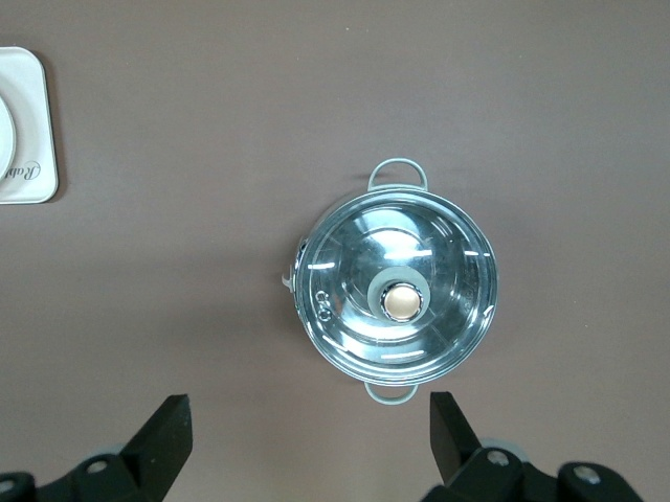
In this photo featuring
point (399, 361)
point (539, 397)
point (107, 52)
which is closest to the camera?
point (399, 361)

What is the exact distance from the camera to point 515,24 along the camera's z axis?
56.4 centimetres

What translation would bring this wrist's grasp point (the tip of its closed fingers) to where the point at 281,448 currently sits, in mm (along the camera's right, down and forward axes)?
(-81, 259, 492)

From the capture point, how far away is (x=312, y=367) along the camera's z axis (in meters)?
0.638

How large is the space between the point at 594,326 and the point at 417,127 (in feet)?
1.343

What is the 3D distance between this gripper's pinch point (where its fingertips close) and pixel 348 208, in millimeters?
344

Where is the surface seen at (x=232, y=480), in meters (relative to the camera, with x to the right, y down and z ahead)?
(-0.173, 0.378, 0.666)

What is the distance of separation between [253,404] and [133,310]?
0.791ft

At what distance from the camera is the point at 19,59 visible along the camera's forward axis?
22.63 inches

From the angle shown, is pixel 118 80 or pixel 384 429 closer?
pixel 118 80

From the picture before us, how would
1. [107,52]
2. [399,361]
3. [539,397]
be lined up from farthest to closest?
[539,397] → [107,52] → [399,361]

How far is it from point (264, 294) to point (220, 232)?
0.377 feet

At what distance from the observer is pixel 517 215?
1.966ft

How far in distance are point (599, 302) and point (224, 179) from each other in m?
0.598

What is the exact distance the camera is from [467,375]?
2.079 ft

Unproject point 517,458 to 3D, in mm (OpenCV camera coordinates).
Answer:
(47, 54, 105)

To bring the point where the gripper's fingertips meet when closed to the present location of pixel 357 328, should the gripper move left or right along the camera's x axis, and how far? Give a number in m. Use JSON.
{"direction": "right", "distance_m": 0.039}

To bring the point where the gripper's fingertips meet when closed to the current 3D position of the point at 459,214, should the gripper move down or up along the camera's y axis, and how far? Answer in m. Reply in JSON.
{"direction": "up", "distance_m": 0.104}

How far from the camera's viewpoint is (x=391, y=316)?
0.440 meters

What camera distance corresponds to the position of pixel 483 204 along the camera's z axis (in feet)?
1.963

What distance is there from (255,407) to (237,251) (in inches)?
9.97

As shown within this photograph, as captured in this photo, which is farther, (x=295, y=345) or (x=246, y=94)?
(x=295, y=345)

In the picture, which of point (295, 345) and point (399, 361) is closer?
point (399, 361)

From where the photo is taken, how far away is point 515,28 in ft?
1.852

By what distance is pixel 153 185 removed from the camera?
23.81 inches

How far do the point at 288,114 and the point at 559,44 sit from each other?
39.6cm

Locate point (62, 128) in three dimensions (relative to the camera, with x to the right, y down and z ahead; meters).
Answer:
(-0.408, -0.185, 0.595)
